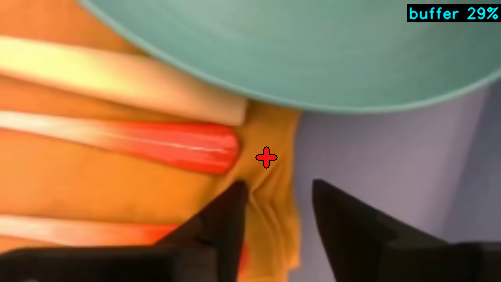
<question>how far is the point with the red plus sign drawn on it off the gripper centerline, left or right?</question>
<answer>0.4 centimeters to the left or so.</answer>
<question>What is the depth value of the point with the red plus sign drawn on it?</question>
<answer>It's about 10.6 centimeters away.</answer>
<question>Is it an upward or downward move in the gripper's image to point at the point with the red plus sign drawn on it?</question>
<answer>Move the hand up.</answer>
